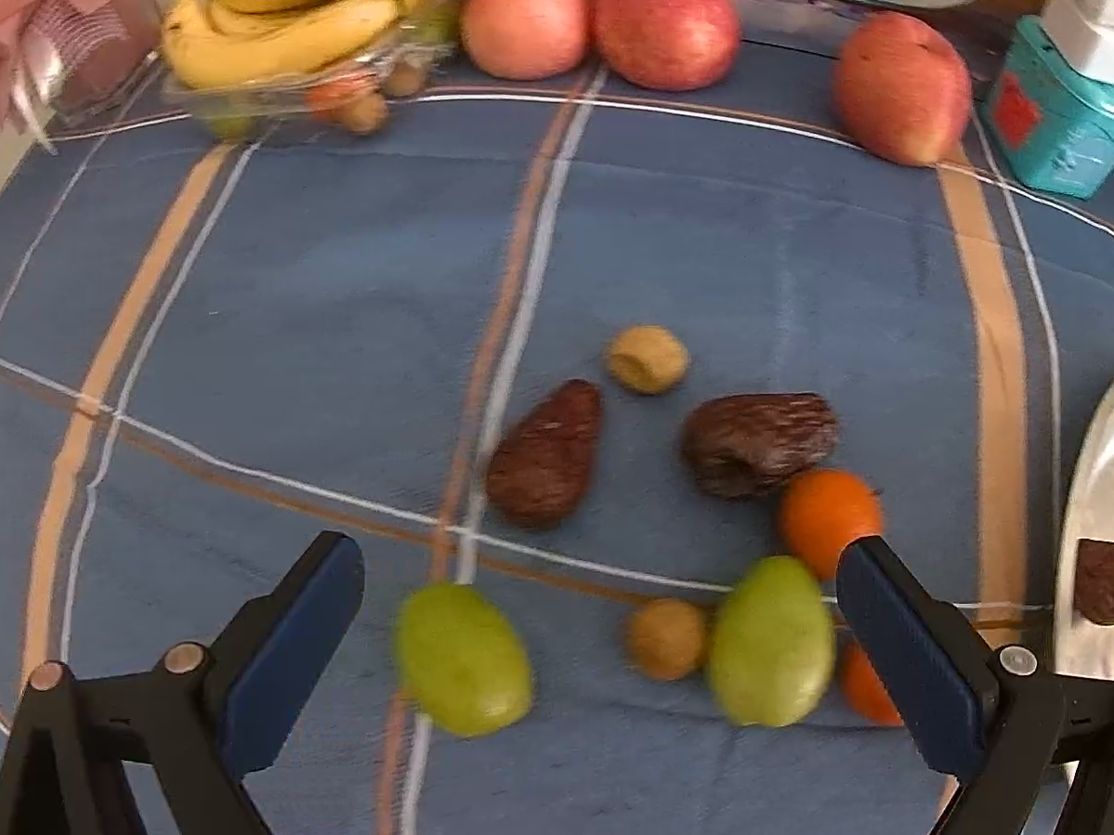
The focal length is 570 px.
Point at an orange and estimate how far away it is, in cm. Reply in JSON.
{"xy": [830, 509], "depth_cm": 15.4}
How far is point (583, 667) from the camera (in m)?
0.16
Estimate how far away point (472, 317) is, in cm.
21.8
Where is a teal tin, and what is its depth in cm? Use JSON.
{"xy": [1057, 140], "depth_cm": 20.9}
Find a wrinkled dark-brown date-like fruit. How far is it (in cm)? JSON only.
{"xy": [742, 446], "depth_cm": 16.3}
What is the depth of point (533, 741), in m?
0.15
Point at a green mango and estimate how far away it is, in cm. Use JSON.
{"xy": [773, 626], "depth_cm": 14.1}
